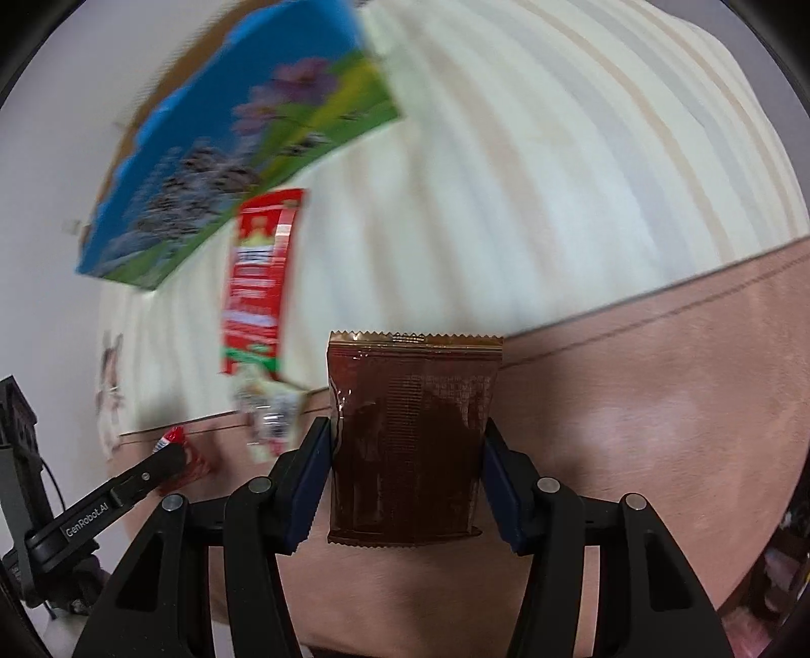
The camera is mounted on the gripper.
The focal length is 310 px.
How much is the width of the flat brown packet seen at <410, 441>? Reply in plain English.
I'd put it at 52 mm.
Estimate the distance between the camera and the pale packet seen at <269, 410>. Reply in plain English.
The camera is 191 mm from the pale packet seen at <269, 410>.
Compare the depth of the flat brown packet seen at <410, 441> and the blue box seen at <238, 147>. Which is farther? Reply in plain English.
the blue box
